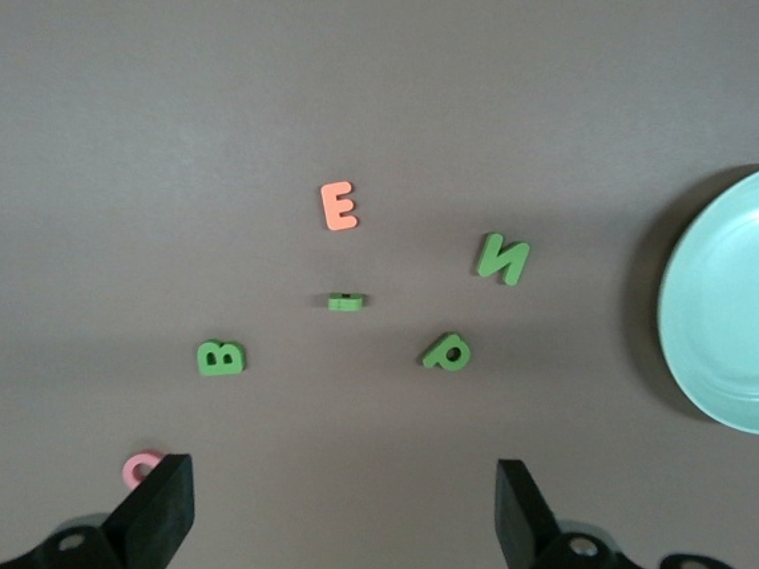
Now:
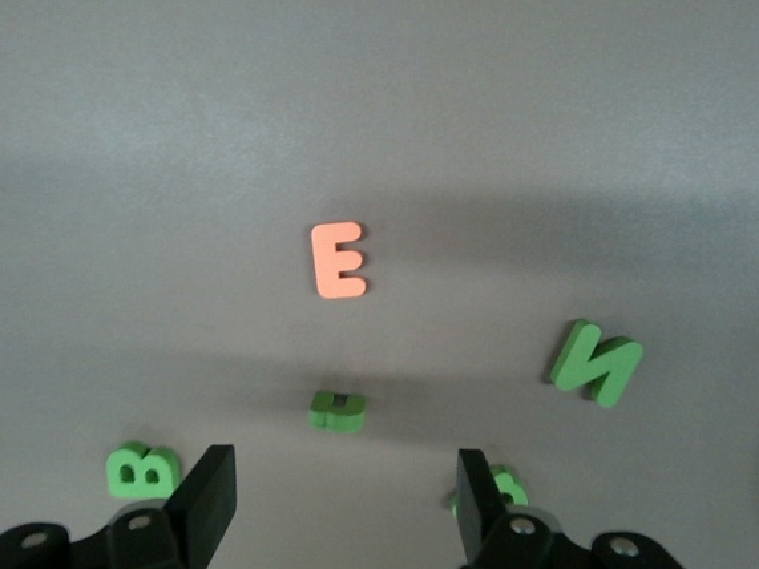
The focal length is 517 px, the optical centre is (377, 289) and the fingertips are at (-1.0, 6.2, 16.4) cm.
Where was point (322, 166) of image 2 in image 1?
[323, 149]
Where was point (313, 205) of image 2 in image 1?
[319, 173]
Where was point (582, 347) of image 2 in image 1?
[492, 248]
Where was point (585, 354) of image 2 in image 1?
[494, 252]
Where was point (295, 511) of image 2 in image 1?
[322, 376]
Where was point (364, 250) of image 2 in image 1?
[354, 199]
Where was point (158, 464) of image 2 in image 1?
[231, 350]
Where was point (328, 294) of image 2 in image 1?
[335, 228]
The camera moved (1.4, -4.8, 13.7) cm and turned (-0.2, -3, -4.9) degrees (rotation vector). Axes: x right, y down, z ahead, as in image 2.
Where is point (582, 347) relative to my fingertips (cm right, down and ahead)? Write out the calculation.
Match in image 1: (492, 248)
Lens distortion: small
Corrected for the turn = (492, 248) rotated by (0.2, 3, 4.9) degrees = (524, 257)
Disparity in y = 257 − 347 = -90 px
Pixels from centre = 257 − 289 = -32 px
Depth = (focal length × move down − pixels from centre × move ahead) ÷ disparity = (517 × (-4.8) − (-32) × 13.7) ÷ (-90) = (-2481.6 − (-438.4)) ÷ (-90) = -2043.2 ÷ (-90) = 22.7 cm
Right of the camera = (x − centre x) × depth ÷ focal length = (582 − 377) × 22.7 ÷ 517 = 9.0 cm
Down from the camera = (y − centre y) × depth ÷ focal length = (347 − 289) × 22.7 ÷ 517 = 2.5 cm
Offset = (right, down, depth) − fingertips = (9.0, 2.5, 22.7) − (-1.0, 6.2, 16.4) = (10.0, -3.7, 6.3) cm
Between the fingers? no
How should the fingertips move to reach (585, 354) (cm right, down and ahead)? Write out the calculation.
Match in image 1: (494, 252)
Lens distortion: small
Corrected for the turn = (494, 252) rotated by (0.2, 3, 4.9) degrees = (526, 261)
Disparity in y = 261 − 354 = -93 px
Pixels from centre = 261 − 289 = -28 px
Depth = (focal length × move down − pixels from centre × move ahead) ÷ disparity = (517 × (-4.8) − (-28) × 13.7) ÷ (-93) = (-2481.6 − (-383.6)) ÷ (-93) = -2098 ÷ (-93) = 22.6 cm
Right of the camera = (x − centre x) × depth ÷ focal length = (585 − 377) × 22.6 ÷ 517 = 9.1 cm
Down from the camera = (y − centre y) × depth ÷ focal length = (354 − 289) × 22.6 ÷ 517 = 2.8 cm
Offset = (right, down, depth) − fingertips = (9.1, 2.8, 22.6) − (-1.0, 6.2, 16.4) = (10.1, -3.4, 6.2) cm
Between the fingers? no
